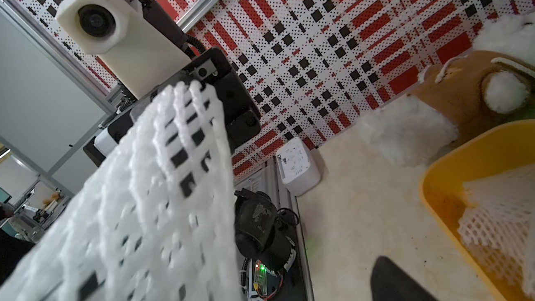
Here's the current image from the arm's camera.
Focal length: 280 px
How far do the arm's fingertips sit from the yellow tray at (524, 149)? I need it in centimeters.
45 cm

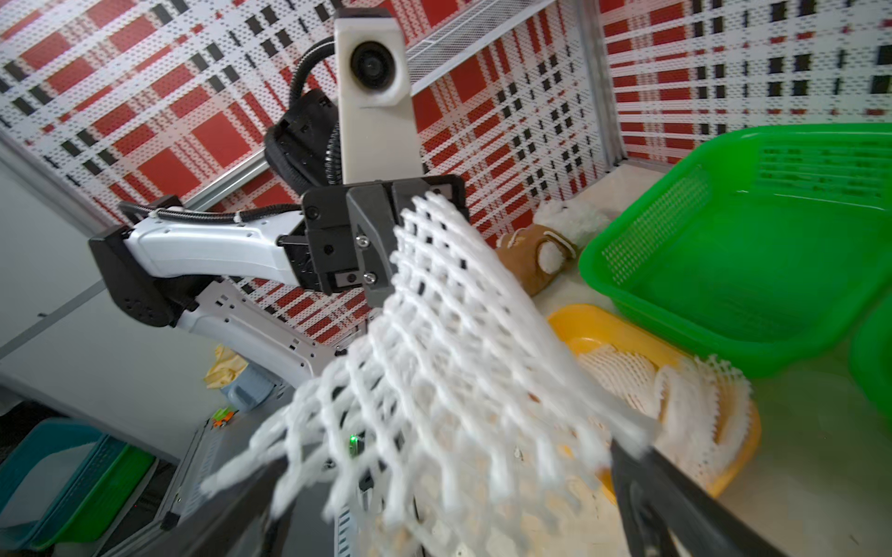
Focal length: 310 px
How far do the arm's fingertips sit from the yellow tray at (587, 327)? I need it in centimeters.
42 cm

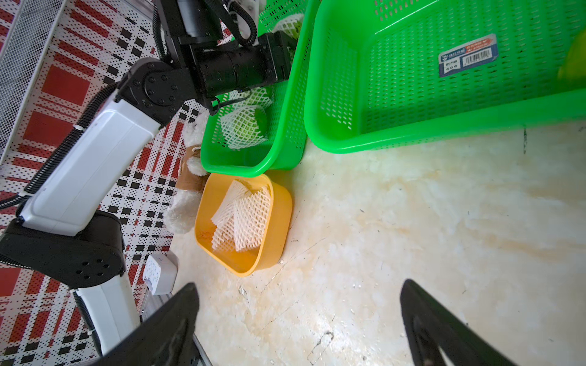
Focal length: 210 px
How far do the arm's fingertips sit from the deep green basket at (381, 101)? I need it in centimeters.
30 cm

